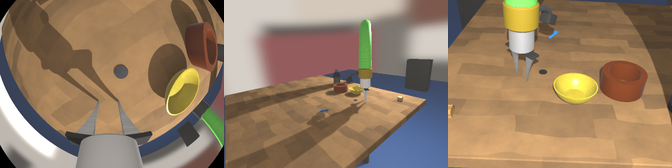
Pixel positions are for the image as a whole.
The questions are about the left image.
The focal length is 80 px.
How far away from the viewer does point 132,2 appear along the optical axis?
7.6 centimetres

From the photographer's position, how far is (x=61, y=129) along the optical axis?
0.616 ft

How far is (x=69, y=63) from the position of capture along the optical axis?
11.5cm

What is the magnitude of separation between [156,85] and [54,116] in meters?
0.258

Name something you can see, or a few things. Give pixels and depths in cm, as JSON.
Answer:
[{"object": "bowl", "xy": [181, 91], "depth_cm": 13.2}, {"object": "coin", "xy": [121, 71], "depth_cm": 12.0}]

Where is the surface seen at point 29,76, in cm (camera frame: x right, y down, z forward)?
(-20.9, -1.8, 12.1)

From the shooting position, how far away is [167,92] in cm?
10.7

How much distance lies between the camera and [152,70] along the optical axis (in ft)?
0.394

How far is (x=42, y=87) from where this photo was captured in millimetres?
132

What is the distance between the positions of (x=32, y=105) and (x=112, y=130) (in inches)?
10.42

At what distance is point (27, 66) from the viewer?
11.1 cm

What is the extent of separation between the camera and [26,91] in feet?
0.452

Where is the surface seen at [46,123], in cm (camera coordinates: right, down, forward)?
(-199.1, 121.2, 161.9)
